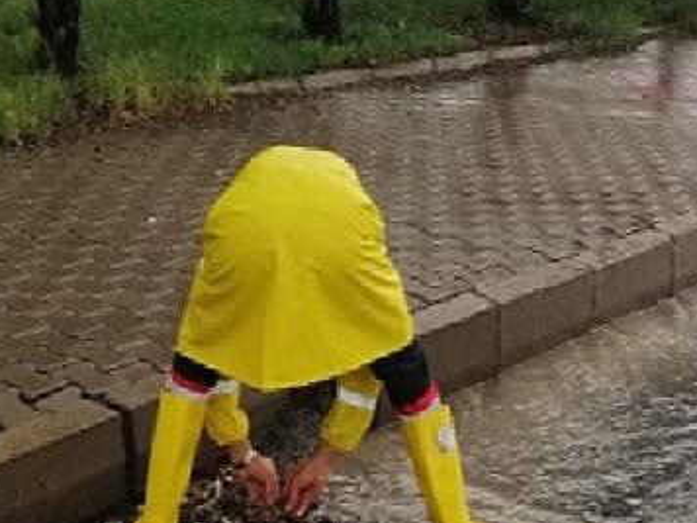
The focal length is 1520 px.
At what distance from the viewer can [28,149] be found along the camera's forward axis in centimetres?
774

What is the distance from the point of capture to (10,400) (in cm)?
444

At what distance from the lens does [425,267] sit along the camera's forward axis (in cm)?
597

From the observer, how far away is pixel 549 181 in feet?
24.9

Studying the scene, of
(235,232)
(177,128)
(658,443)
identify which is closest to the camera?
(235,232)

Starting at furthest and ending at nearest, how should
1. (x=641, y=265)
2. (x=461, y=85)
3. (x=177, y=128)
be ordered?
(x=461, y=85), (x=177, y=128), (x=641, y=265)

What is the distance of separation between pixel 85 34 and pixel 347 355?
7.45 m

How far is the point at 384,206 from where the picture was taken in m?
6.96

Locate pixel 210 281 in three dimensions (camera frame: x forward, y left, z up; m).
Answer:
(3.72, 0.33, -0.05)

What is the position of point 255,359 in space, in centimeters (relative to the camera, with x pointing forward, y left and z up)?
(366, 22, -24)

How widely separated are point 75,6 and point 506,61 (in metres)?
3.54

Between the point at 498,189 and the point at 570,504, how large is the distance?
313 centimetres

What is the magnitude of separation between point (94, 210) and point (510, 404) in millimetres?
2270

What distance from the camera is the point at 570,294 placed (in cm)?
592

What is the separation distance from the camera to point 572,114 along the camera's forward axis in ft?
30.8

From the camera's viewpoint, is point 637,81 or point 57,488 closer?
point 57,488

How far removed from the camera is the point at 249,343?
368 centimetres

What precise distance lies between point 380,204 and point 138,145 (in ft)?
5.33

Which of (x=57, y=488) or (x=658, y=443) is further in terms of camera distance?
(x=658, y=443)

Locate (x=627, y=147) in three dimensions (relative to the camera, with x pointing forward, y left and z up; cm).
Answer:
(842, -156, 64)

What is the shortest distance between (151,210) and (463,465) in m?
2.45

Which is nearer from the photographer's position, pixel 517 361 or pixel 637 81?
pixel 517 361

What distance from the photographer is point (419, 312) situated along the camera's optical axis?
541 cm
